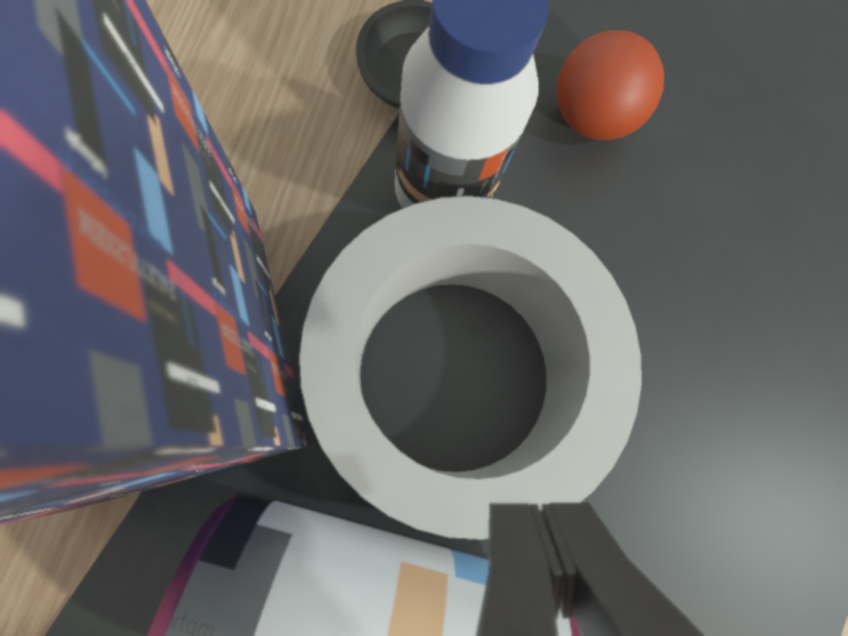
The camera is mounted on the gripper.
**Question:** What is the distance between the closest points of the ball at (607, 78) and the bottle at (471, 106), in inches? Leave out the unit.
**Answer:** 1.4

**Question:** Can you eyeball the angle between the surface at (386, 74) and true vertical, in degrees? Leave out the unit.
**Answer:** 90

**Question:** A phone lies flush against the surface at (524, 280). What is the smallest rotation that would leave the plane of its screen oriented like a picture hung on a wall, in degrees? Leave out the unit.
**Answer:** 0

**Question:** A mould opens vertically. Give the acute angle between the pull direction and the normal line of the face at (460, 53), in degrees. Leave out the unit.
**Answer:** 90

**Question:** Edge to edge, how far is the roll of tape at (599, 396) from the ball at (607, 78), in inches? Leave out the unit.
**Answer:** 2.3

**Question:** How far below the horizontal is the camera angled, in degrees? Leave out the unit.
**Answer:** 76

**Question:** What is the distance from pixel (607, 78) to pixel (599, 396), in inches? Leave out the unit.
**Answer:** 4.9

